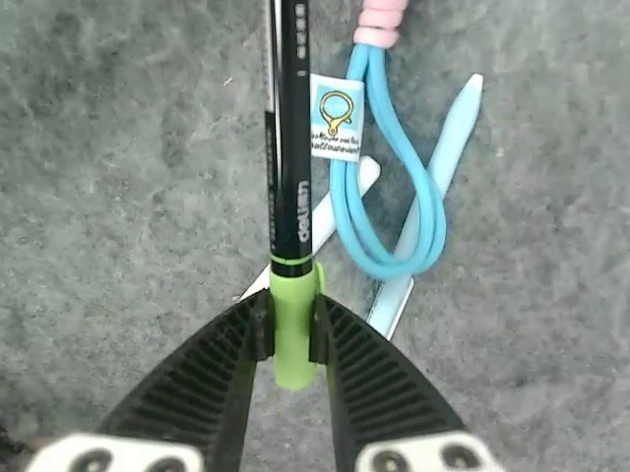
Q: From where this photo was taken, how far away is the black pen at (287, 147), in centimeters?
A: 11.0 centimetres
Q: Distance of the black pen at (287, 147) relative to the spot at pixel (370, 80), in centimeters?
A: 6.7 centimetres
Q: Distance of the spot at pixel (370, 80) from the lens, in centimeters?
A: 16.2 centimetres
